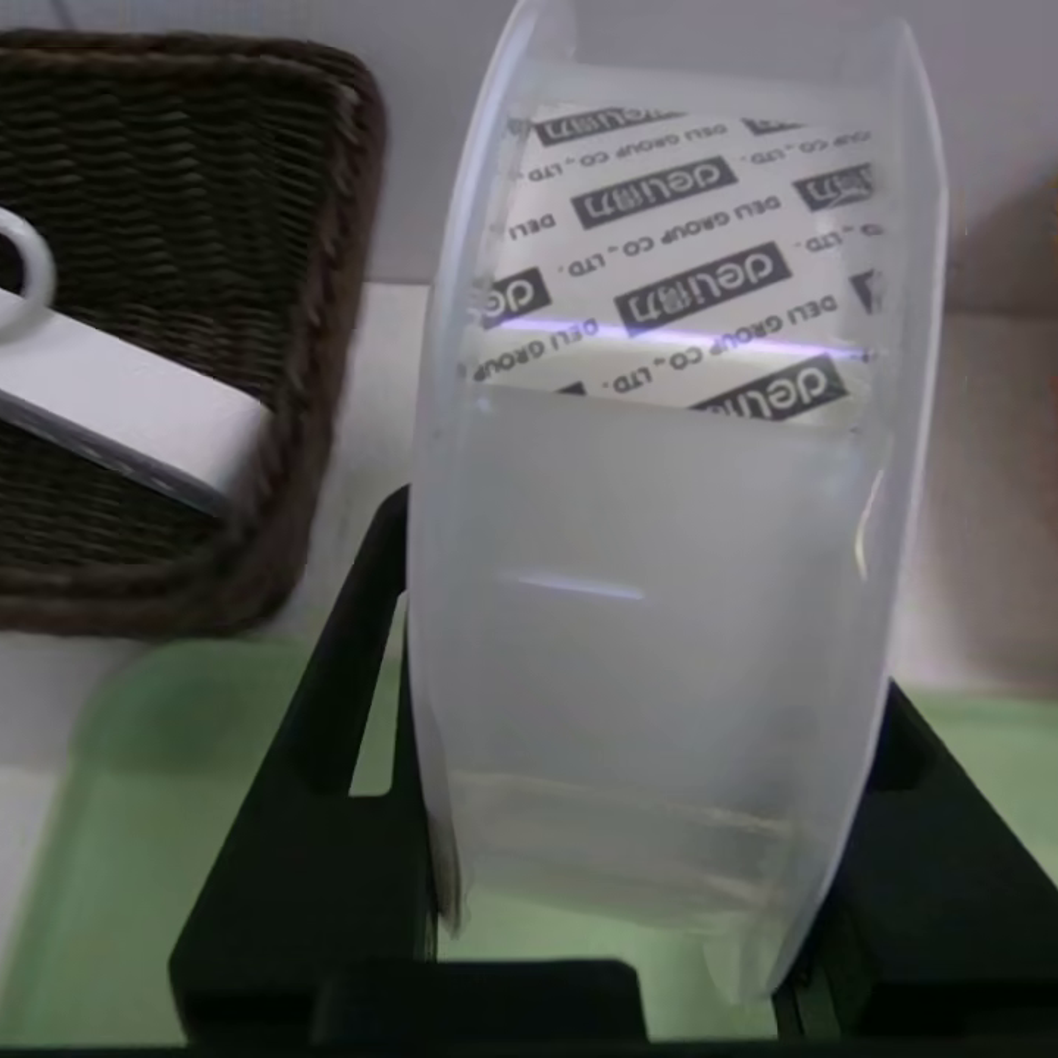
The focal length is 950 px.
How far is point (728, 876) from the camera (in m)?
0.07
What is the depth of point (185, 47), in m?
0.29
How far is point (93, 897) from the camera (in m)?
0.28
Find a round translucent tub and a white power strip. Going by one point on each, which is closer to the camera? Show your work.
Round translucent tub: at (673, 587), depth ≈ 6.4 cm
White power strip: at (41, 368), depth ≈ 28.3 cm
Comparison: 6.4 < 28.3
Closer: round translucent tub
